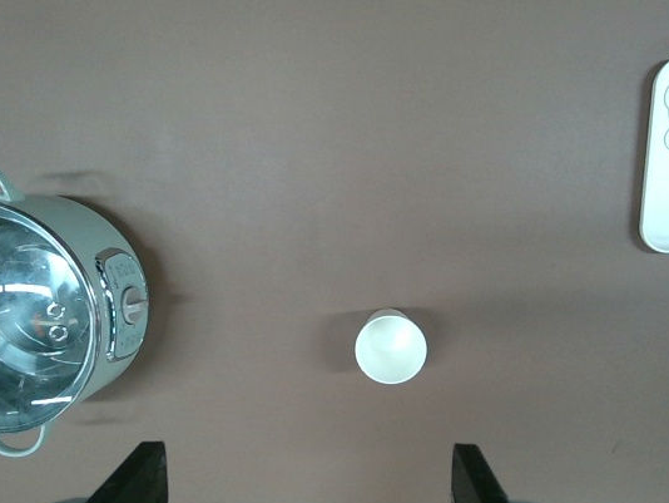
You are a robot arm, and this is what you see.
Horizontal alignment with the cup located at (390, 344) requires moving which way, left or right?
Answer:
Right
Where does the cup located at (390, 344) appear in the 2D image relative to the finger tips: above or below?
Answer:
Above
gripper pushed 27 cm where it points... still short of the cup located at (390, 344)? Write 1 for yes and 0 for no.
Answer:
1
